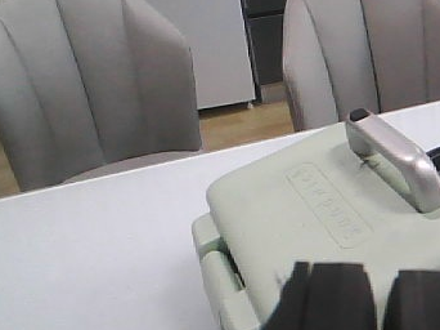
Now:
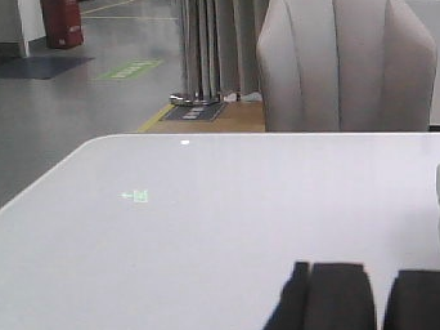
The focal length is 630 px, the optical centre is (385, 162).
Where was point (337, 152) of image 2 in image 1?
[92, 205]
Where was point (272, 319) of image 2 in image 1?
on the gripper
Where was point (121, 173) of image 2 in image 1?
out of view
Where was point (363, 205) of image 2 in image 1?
[129, 266]
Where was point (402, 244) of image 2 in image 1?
[175, 303]
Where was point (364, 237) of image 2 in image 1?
[135, 306]
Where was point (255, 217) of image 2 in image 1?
[6, 314]
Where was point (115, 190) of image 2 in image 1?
out of view
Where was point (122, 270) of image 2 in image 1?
out of view
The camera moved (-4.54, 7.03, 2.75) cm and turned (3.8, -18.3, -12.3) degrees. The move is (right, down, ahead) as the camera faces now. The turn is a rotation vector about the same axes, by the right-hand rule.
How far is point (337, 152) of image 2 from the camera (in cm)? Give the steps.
Match in image 1: (92, 205)
Lens distortion: small
Without the rotation = (92, 205) rotated by (-3.8, 18.3, 12.3) degrees = (303, 204)
Disparity in y = 204 - 152 = 52 px
Pixels from centre = 204 - 162 = 42 px
Depth = (focal length * move down - pixels from centre * move ahead) / disparity = (630 * 7.03 - 42 * 2.75) / 52 = (4428.9 - 115.5) / 52 = 4313.4 / 52 = 82.9 cm
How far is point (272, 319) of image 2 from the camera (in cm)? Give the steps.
Match in image 1: it moves with the camera, so can't triangulate
Depth by eye ≈ 9.5 cm
